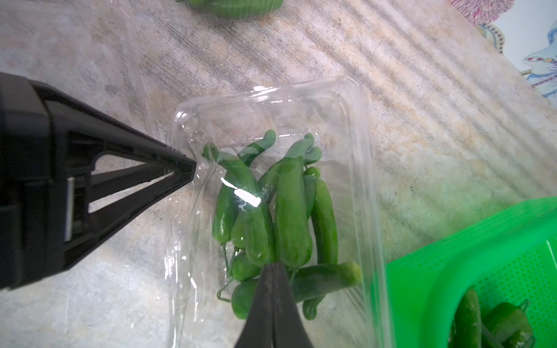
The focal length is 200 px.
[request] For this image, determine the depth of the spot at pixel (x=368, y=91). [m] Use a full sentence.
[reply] The distance from the camera to the spot at pixel (x=368, y=91) is 0.257 metres.
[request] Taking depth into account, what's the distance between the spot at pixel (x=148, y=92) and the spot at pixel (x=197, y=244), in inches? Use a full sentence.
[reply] Taking depth into account, the spot at pixel (x=148, y=92) and the spot at pixel (x=197, y=244) are 5.5 inches apart.
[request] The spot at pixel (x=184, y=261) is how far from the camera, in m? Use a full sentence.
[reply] From where the picture was taken, the spot at pixel (x=184, y=261) is about 0.171 metres away.
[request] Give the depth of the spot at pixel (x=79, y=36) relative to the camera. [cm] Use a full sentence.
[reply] The distance between the lens and the spot at pixel (x=79, y=36) is 17.7 centimetres.
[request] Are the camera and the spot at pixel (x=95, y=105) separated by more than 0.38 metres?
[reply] Nope
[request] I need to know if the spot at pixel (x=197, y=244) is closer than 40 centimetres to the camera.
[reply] Yep
